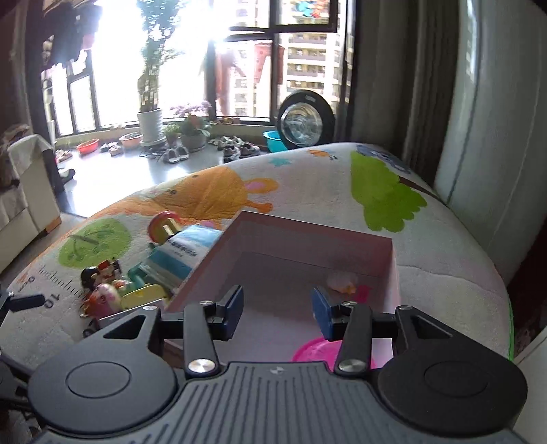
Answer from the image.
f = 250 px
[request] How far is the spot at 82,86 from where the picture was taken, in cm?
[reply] 242 centimeters
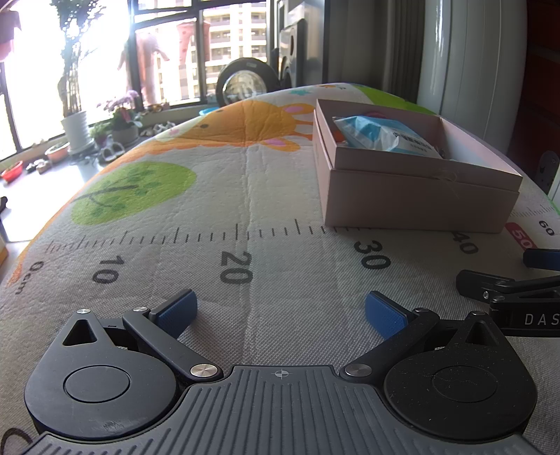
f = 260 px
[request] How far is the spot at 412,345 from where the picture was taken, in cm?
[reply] 7 centimeters
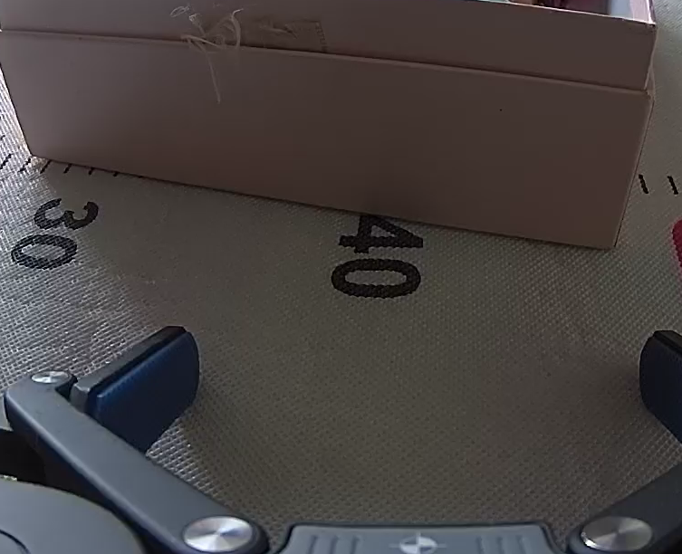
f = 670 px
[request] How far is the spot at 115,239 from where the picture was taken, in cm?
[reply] 19 centimeters
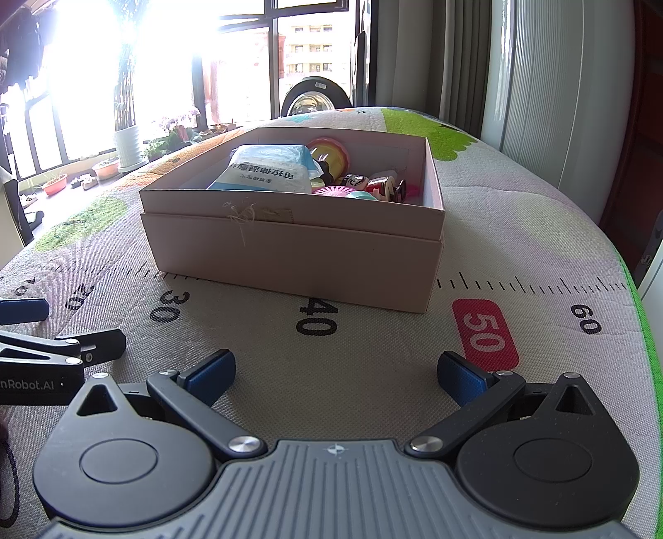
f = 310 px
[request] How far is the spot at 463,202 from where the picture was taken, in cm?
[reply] 31 centimeters
